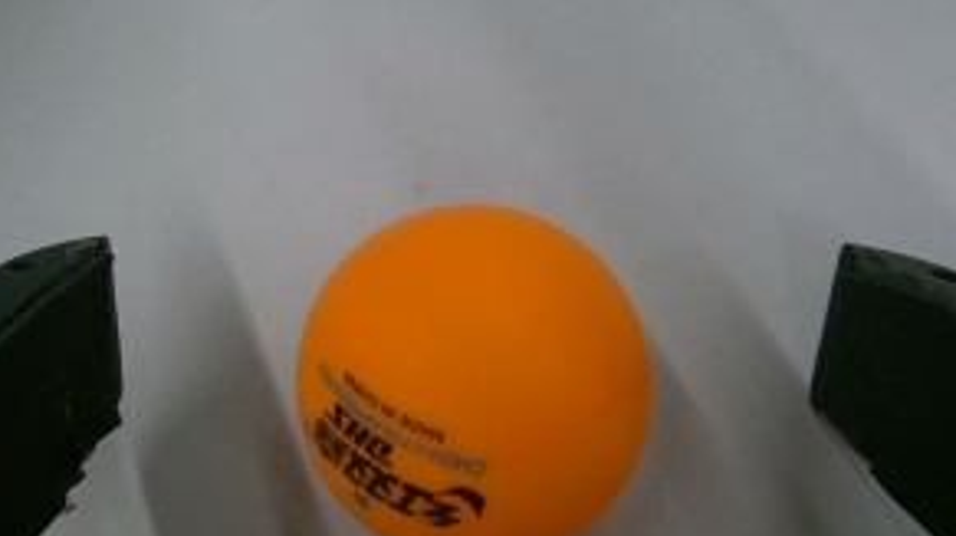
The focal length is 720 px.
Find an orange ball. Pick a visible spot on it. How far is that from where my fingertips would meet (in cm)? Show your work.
Where the fingertips would meet: pixel (449, 248), depth ≈ 11.2 cm
Orange ball: pixel (474, 363), depth ≈ 6.8 cm
Ahead = object depth - fingertip depth = 6.8 - 11.2 = -4.4 cm
Right of the fingertips ≈ -0.1 cm
Down from the fingertips ≈ 0.8 cm
Straight-line distance = √(ahead² + right² + down²) = √((-4.4)² + (-0.1)² + 0.8²) = 4.5 cm
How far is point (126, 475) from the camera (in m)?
0.102
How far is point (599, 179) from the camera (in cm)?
11.8
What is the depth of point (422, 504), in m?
0.068
